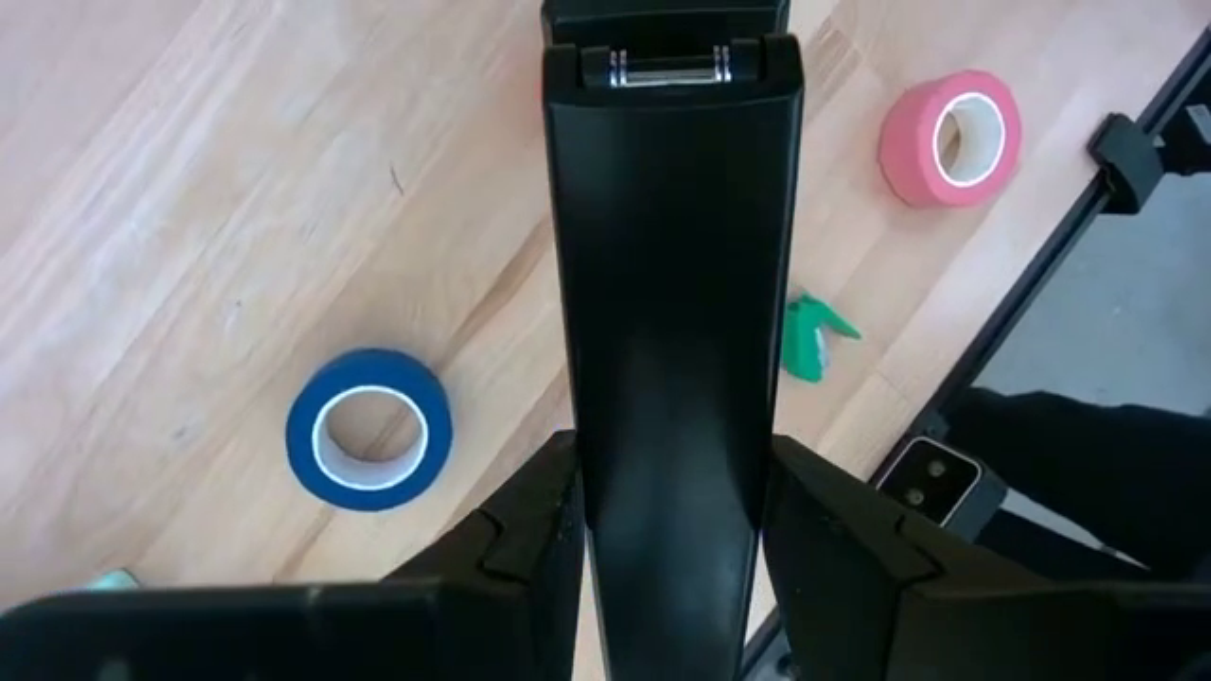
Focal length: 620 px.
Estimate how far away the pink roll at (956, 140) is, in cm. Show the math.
True size ≈ 6.8 cm
Opposite edges: (883, 164), (1020, 121)
Apparent size = √((1020 − 883)² + (164 − 121)²) = 144 px
Distance = focal length × true size ÷ apparent size = 620 × 6.8 ÷ 144 = 29.3 cm
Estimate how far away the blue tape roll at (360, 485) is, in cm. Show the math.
True size ≈ 5.9 cm
Opposite edges: (286, 429), (451, 429)
Apparent size = 451 − 286 = 165 px
Distance = focal length × true size ÷ apparent size = 620 × 5.9 ÷ 165 = 22.2 cm
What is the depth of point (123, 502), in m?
0.23
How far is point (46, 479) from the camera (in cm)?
22.3
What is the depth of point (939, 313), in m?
0.33
